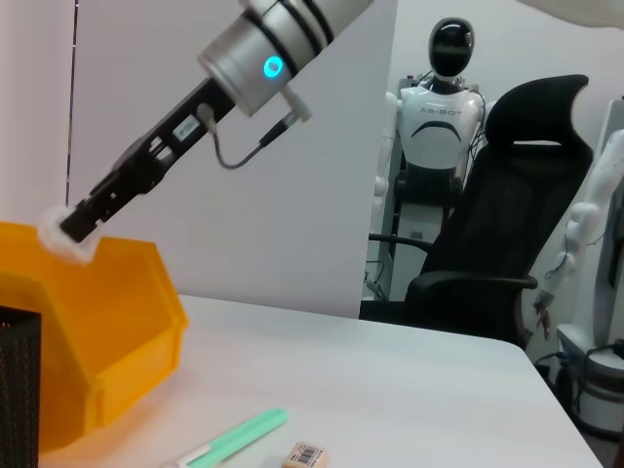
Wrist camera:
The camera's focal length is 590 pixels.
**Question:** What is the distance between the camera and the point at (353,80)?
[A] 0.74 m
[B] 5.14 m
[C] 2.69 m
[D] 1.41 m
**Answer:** [A] 0.74 m

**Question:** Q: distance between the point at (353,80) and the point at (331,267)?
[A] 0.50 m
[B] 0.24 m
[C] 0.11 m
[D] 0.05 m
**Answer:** [B] 0.24 m

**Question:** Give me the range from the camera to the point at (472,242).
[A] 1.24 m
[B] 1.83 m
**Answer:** [B] 1.83 m

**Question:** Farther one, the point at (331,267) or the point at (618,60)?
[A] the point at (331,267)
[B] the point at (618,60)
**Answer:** [B] the point at (618,60)

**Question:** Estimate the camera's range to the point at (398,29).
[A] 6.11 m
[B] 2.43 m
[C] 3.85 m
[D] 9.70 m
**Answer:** [B] 2.43 m

